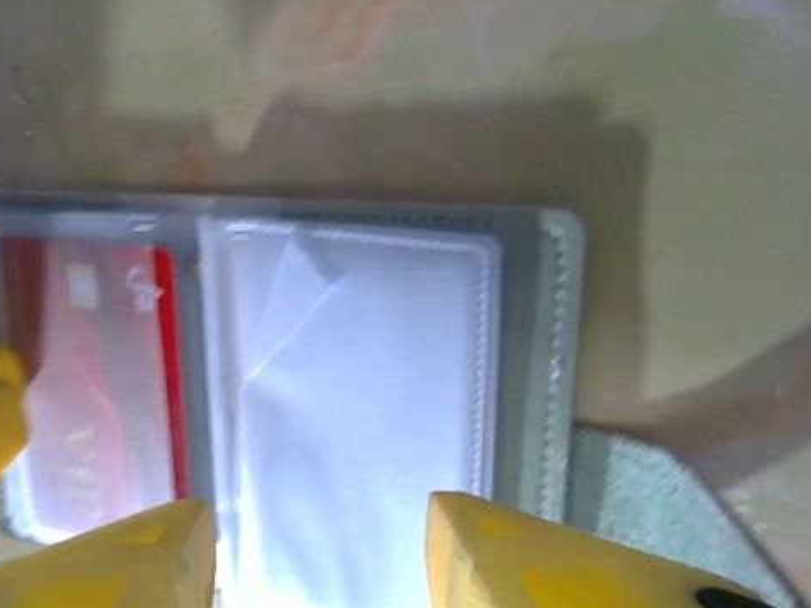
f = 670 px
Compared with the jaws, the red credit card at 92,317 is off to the left.
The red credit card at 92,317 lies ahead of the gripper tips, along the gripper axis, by 0.07 metres.
